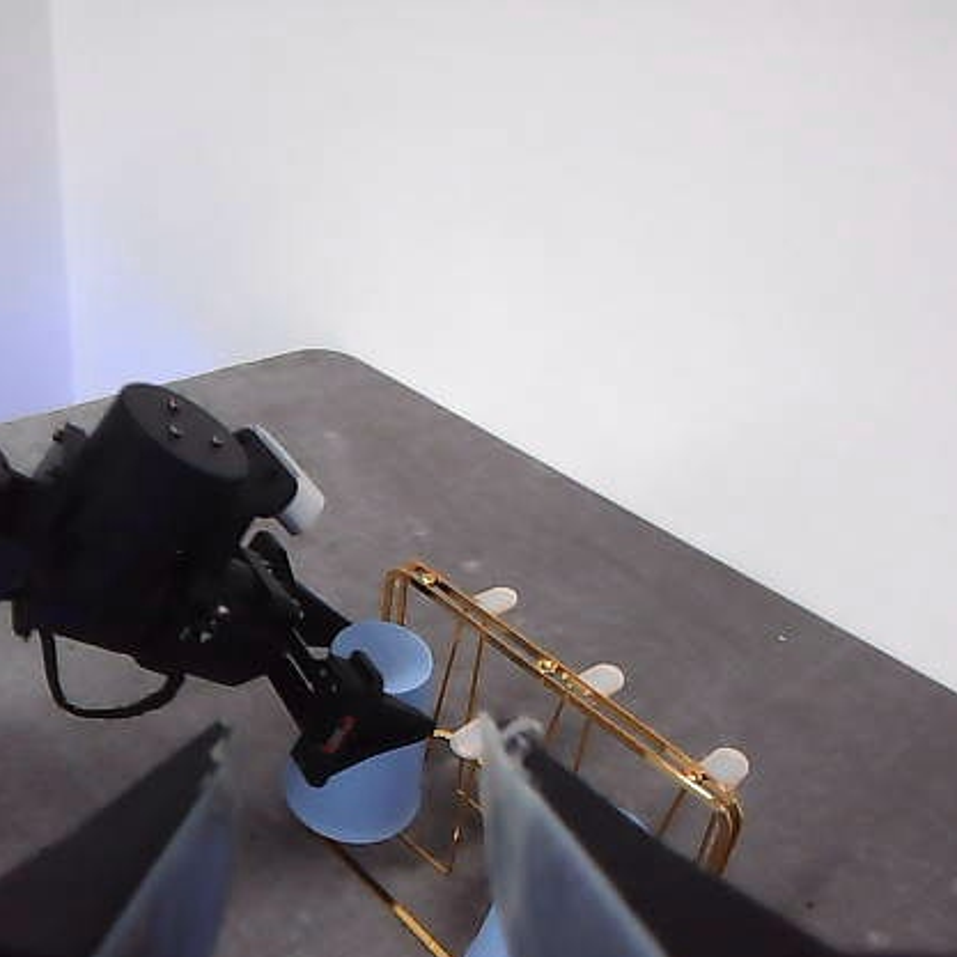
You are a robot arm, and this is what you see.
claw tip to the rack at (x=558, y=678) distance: 0.420 m
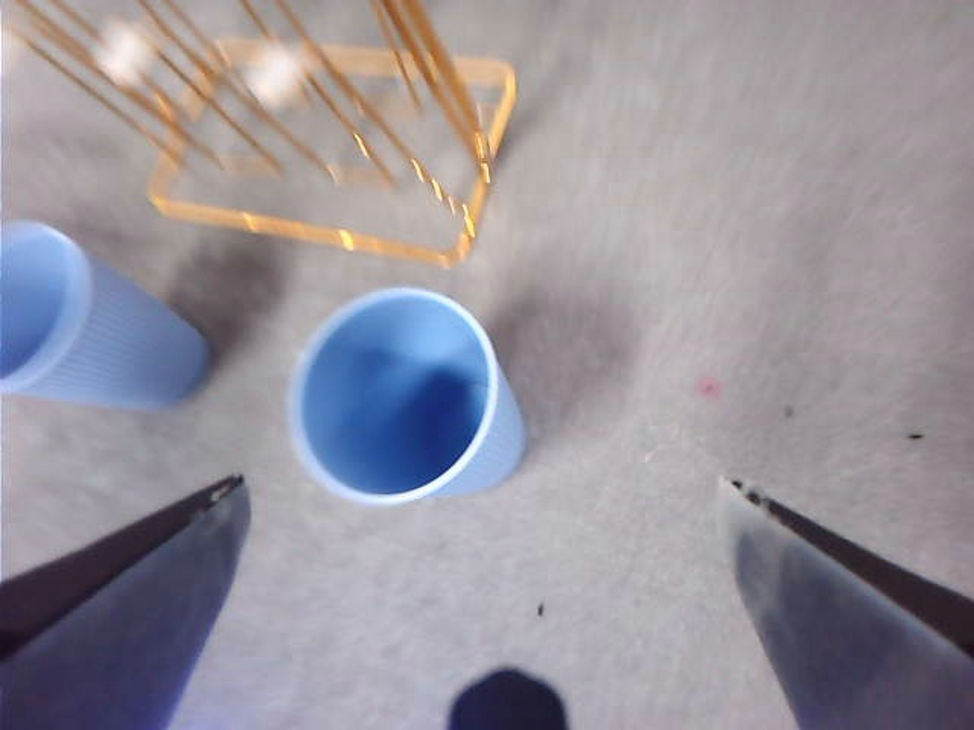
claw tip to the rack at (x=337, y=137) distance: 0.366 m
